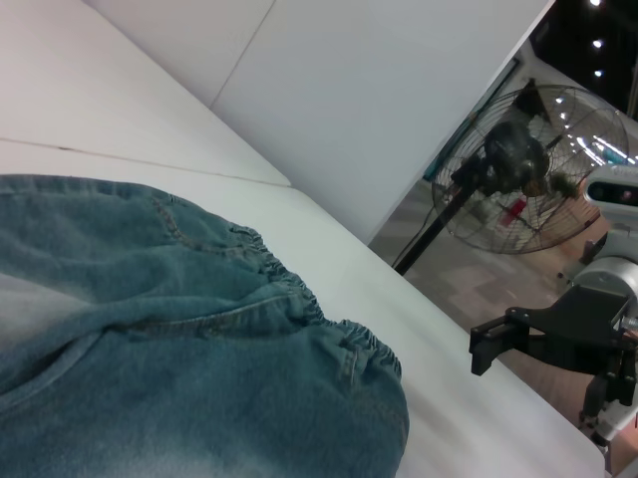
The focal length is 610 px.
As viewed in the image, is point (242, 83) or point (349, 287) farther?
point (242, 83)

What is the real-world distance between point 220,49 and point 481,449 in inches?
31.14

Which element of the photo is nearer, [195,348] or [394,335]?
[195,348]

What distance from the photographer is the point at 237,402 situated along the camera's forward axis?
1.236ft

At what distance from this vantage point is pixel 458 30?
0.915 metres

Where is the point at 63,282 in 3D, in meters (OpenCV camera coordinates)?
(-0.153, 0.025, 0.375)

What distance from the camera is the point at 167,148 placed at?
0.752 m

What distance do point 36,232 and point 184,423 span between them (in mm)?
167

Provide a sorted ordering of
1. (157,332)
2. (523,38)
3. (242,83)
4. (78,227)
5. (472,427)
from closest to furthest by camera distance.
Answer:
(157,332), (78,227), (472,427), (523,38), (242,83)

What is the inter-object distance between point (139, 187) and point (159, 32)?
0.699 meters

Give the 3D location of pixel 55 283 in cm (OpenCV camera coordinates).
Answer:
(-15.5, 2.5, 37.0)

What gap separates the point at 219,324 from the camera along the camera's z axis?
0.406m

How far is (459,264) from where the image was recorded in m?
4.130

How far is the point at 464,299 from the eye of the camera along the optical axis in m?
3.622

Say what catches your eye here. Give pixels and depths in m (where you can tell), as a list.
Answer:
- standing fan [518, 170]
- waist [299, 299]: 0.510 m

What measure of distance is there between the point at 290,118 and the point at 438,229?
91.2 centimetres

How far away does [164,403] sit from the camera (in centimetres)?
33.0

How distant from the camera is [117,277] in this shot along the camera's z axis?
1.326 feet
